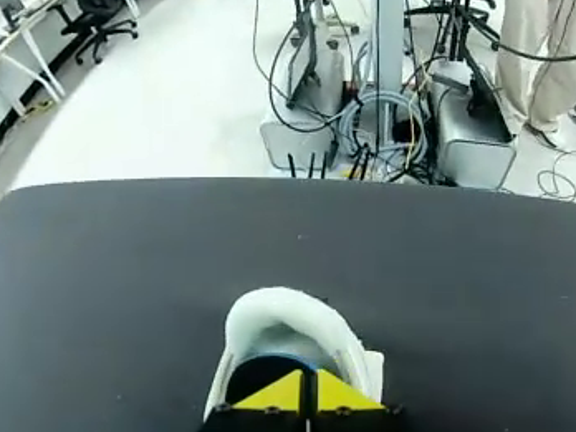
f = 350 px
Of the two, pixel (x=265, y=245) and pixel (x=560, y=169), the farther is pixel (x=560, y=169).
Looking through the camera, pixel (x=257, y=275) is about twenty-seven centimetres away.
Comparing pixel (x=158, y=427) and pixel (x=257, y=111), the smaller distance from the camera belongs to pixel (x=158, y=427).
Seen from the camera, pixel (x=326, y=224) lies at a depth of twenty-nine centimetres.
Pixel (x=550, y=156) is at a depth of one hundred sixteen centimetres.
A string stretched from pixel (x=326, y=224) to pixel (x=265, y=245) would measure five centimetres.
